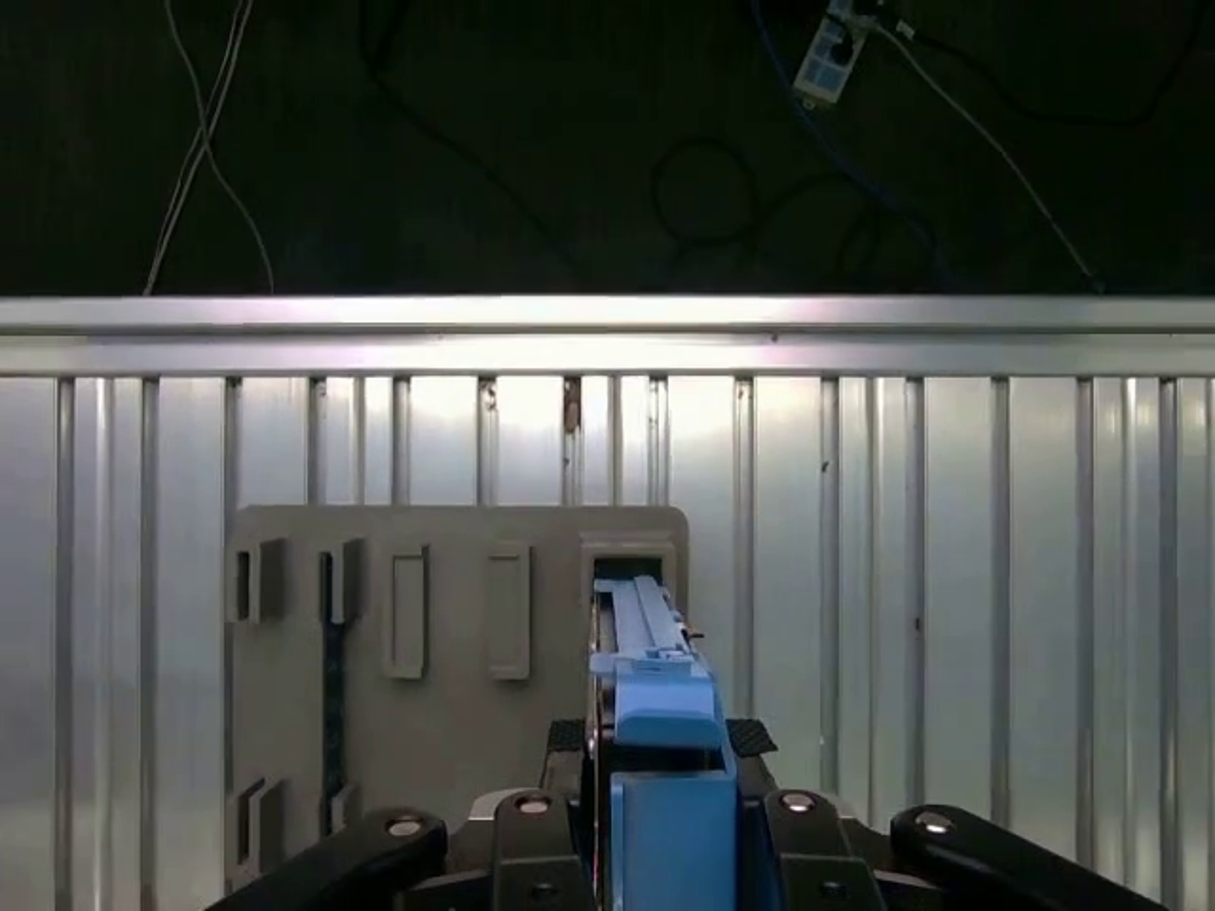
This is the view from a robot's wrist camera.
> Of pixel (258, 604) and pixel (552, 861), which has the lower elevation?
Pixel (258, 604).
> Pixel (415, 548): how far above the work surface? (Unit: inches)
About 0.7 inches.
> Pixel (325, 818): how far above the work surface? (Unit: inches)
About 1.1 inches.
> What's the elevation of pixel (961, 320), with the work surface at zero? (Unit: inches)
About 0.0 inches.
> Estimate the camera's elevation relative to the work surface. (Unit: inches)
About 13.7 inches.
